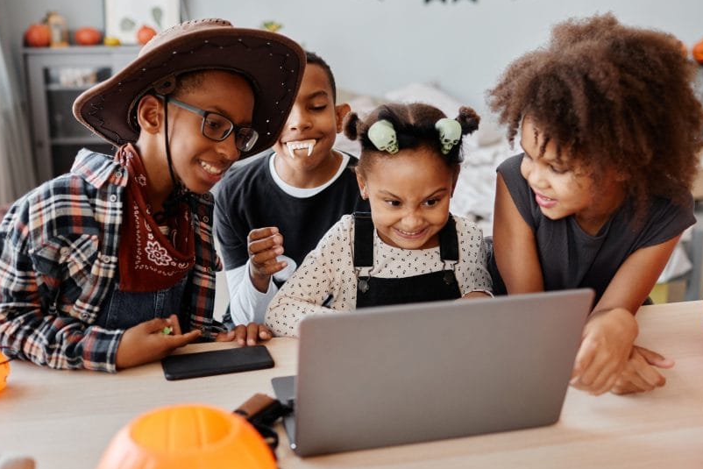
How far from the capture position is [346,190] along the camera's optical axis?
6.05 ft

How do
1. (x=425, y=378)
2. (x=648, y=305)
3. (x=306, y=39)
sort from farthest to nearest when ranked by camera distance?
(x=306, y=39) → (x=648, y=305) → (x=425, y=378)

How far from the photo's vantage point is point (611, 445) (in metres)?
0.91

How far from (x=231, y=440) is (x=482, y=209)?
2882 mm

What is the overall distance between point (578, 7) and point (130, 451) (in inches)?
198

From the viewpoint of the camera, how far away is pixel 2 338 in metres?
1.14

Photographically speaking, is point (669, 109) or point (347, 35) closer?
point (669, 109)

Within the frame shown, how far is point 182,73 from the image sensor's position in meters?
1.30

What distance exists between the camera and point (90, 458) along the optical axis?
34.4 inches

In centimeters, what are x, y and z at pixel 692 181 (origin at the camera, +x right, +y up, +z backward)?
(59, 9, -132)

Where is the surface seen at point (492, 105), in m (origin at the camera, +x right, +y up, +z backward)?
(0.24, 0.22, -1.34)

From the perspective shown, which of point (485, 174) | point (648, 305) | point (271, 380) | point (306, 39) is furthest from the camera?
point (306, 39)

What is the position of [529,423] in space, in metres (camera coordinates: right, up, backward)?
(0.22, -0.23, -0.95)

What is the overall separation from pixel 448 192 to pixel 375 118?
20cm

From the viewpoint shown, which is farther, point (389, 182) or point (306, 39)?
point (306, 39)

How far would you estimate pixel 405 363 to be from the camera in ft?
2.75

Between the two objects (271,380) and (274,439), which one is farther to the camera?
(271,380)

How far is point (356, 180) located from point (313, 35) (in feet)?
10.5

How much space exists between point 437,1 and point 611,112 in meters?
4.01

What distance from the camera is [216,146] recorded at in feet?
4.32

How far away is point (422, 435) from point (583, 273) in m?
0.67

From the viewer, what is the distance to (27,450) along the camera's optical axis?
35.2 inches

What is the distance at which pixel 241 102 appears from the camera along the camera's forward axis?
1354 mm
